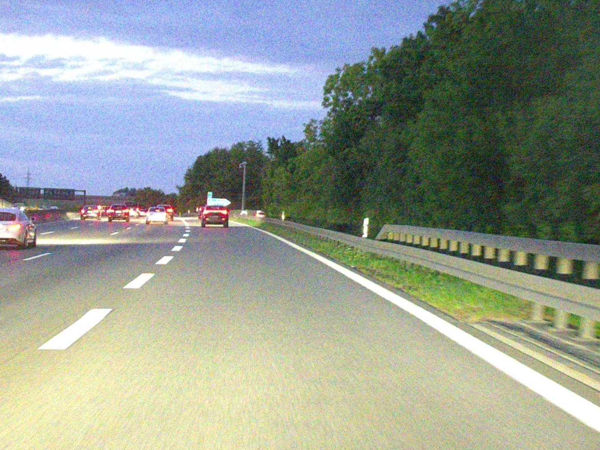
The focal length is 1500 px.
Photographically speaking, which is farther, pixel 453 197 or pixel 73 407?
pixel 453 197

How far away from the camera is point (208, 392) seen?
12.3 m

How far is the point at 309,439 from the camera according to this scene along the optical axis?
32.6ft

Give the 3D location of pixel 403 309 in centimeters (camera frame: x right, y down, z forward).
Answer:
(155, 125, 2248)

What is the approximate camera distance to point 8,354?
15.5 metres

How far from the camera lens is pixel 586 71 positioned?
34.7 meters

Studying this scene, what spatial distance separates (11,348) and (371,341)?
4.07 m

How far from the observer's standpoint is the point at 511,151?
35155mm

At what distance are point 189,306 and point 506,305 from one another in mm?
5109

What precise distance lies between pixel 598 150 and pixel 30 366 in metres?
20.1

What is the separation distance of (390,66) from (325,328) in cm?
5462

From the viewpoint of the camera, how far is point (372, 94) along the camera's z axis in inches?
2789

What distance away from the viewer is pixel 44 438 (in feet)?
32.3

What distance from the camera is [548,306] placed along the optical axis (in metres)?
19.2

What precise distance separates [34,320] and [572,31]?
19.3 metres

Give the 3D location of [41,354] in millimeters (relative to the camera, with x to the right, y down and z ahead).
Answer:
(-2670, 1325, 15407)

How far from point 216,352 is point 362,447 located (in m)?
6.08

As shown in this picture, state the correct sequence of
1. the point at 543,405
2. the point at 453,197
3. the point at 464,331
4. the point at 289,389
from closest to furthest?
the point at 543,405
the point at 289,389
the point at 464,331
the point at 453,197

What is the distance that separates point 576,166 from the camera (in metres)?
33.4

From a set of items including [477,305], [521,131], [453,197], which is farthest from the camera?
[453,197]

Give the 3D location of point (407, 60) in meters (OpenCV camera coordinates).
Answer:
(4.45, -6.77, 62.28)

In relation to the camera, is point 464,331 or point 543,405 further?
point 464,331

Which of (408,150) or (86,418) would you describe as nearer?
(86,418)
